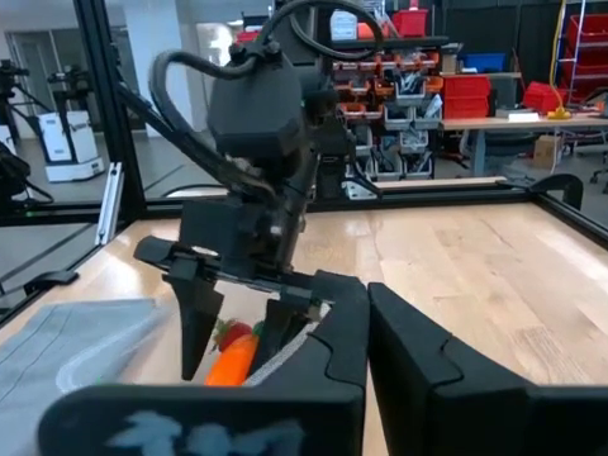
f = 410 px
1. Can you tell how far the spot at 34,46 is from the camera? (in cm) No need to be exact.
around 433 centimeters
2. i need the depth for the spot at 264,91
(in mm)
around 263 millimeters
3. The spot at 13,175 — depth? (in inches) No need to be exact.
around 28 inches
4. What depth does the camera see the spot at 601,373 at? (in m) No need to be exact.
around 0.31 meters
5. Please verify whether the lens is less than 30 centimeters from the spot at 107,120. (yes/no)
no
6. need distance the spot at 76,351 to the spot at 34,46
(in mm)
around 5088 millimeters
